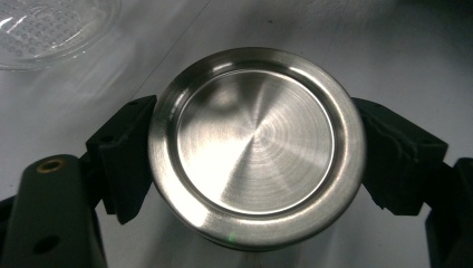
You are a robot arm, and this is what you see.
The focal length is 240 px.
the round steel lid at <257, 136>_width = 67 mm
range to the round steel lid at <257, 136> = 78 mm
